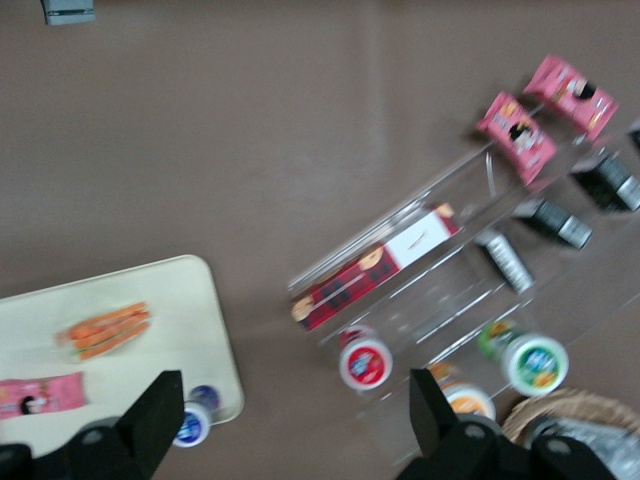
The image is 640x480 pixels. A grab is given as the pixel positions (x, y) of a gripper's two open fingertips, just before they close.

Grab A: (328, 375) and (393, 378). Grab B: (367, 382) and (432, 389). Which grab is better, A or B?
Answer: A

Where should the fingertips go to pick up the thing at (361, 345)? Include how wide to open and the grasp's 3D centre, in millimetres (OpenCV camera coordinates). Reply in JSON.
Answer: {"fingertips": [[331, 367], [395, 346]], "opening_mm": 79, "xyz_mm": [46, 137, 454]}

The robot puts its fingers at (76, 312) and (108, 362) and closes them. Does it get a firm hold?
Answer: Yes

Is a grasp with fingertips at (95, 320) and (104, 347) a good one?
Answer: No

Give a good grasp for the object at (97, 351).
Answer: [[88, 304], [111, 363]]

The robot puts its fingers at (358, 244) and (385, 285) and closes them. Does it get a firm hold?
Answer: Yes

